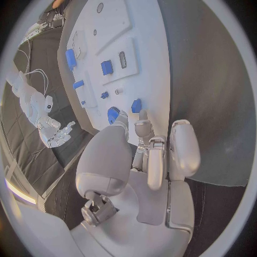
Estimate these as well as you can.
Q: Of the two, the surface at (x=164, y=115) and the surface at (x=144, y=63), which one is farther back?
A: The surface at (x=164, y=115)
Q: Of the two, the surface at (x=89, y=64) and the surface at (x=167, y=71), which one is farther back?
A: The surface at (x=89, y=64)
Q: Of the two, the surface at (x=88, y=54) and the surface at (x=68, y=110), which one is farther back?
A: The surface at (x=68, y=110)
